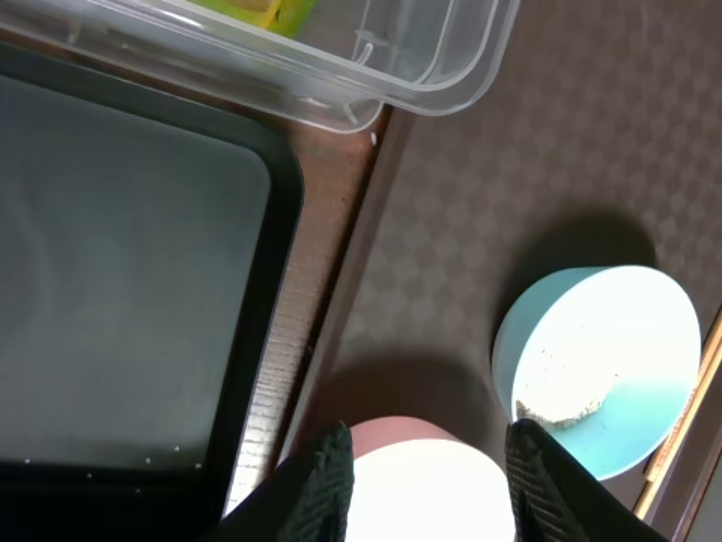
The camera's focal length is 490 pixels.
Q1. Does the black tray at (38, 499) come before or after the image centre in a right-to-left scan?
A1. after

Q2. For someone behind the camera facing the same way, is the light blue bowl at (620, 307) on their left-hand side?
A2. no

